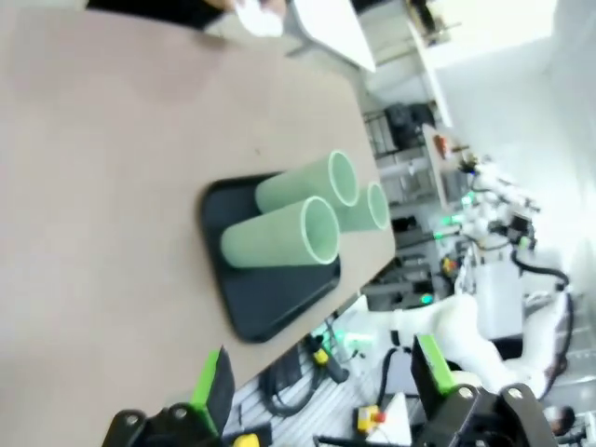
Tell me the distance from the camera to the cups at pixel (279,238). 0.43m
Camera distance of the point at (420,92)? 3.78m
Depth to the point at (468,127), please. 4.47m
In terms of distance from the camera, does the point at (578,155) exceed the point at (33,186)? yes
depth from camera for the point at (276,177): 0.56m
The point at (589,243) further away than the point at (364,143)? yes
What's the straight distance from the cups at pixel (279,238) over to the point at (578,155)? 4.99m
